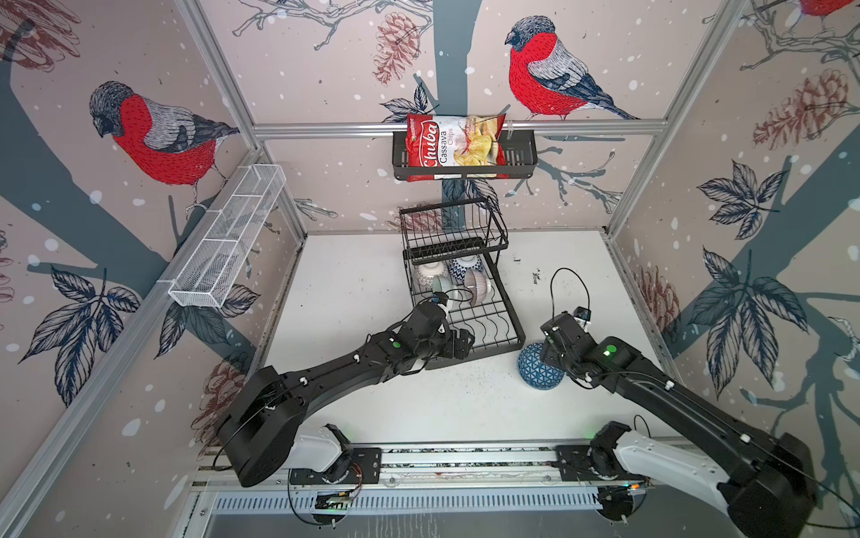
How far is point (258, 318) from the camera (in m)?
1.016
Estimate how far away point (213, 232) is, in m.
0.752
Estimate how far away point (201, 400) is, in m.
0.766
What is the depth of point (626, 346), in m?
0.563
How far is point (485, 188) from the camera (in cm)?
115.0
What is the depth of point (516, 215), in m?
1.216
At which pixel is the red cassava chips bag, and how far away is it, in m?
(432, 141), 0.890 m
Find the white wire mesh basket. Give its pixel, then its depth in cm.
(204, 276), 71.3 cm
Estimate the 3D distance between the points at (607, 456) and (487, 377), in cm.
31.9
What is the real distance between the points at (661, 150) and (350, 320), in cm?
107.2
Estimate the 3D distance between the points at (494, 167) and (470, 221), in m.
0.327
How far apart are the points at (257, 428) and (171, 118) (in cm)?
68.3
